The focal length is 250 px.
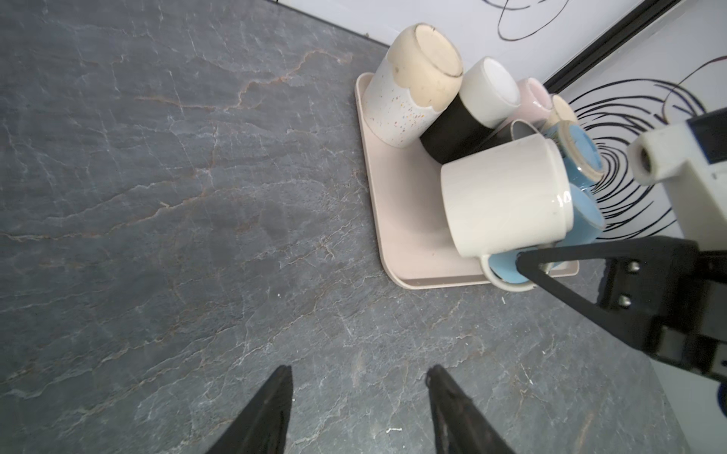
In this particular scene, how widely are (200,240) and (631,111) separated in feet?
2.507

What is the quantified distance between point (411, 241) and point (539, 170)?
13.7 centimetres

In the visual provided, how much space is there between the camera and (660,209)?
47.4 cm

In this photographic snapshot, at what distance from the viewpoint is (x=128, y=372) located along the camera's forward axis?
154 millimetres

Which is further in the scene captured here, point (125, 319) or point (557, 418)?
point (557, 418)

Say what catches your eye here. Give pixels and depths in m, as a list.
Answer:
- white mug [507, 201]: 0.188 m
- beige tray [405, 212]: 0.297 m

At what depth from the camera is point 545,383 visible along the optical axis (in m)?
0.311

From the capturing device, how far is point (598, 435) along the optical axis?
322mm

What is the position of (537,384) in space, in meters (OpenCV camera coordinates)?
(0.210, 0.172, 0.304)

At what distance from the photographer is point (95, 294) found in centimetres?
15.9

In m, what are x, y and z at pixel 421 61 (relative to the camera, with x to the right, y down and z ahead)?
(0.059, -0.155, 0.248)

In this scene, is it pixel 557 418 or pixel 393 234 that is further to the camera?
pixel 557 418

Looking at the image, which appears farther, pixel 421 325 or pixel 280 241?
pixel 421 325

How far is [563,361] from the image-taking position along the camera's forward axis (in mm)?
340

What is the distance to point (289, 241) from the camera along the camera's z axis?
0.227m

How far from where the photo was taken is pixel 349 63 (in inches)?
13.67

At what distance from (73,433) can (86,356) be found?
0.119 feet

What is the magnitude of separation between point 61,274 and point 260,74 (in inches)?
9.01
